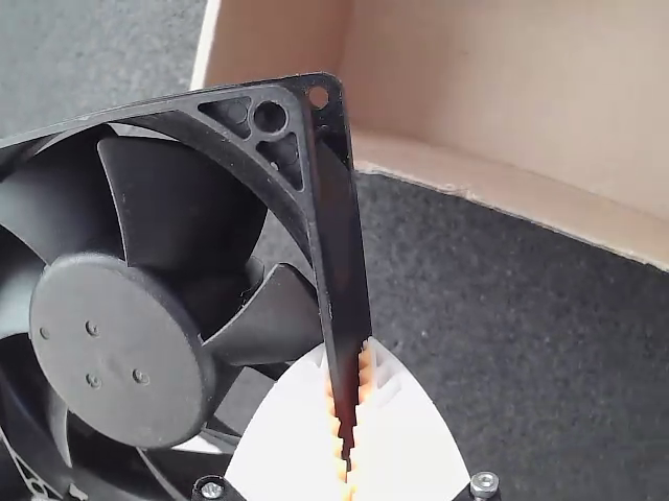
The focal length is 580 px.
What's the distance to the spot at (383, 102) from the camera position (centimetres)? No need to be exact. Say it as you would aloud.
twenty-four centimetres
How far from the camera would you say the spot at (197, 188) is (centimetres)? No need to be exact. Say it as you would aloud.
thirteen centimetres
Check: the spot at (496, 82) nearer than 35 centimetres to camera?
yes
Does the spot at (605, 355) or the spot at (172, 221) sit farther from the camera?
the spot at (605, 355)
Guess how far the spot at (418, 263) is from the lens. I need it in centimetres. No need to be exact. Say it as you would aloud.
twenty-five centimetres
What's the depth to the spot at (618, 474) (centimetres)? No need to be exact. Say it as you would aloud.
twenty-two centimetres
